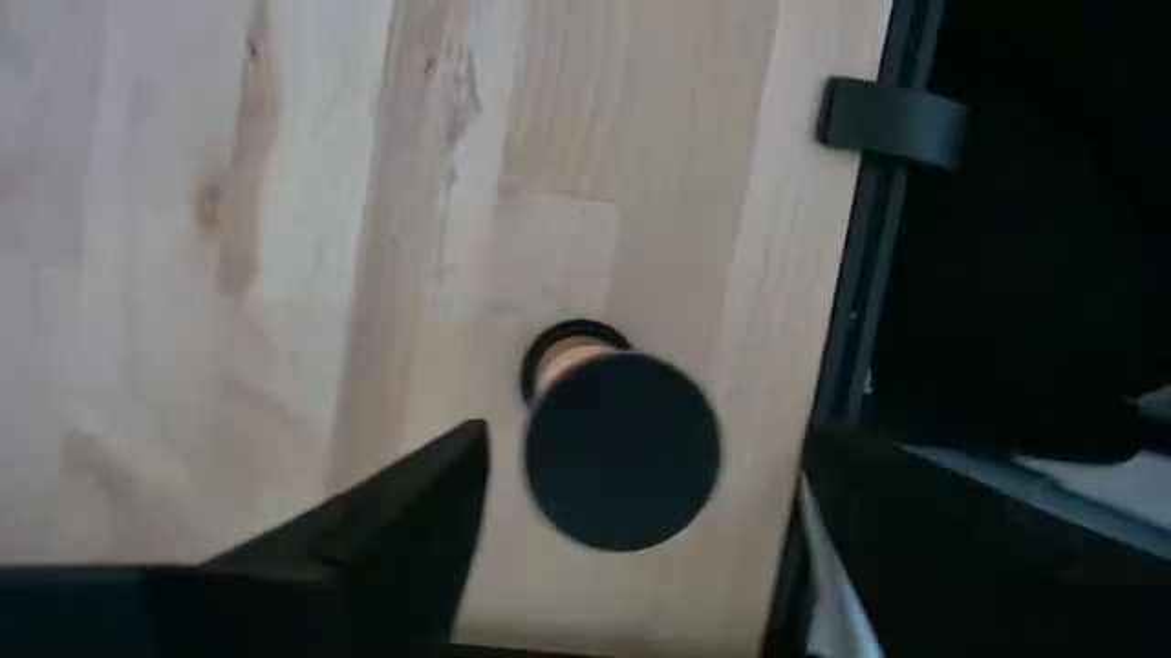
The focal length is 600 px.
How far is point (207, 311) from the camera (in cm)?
21.1
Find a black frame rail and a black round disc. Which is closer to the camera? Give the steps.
Black frame rail: at (860, 275), depth: about 23.4 cm
Black round disc: at (623, 456), depth: about 12.9 cm
Compare the depths: 12.9 < 23.4
Answer: black round disc
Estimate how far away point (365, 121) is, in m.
0.209
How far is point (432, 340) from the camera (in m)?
0.221
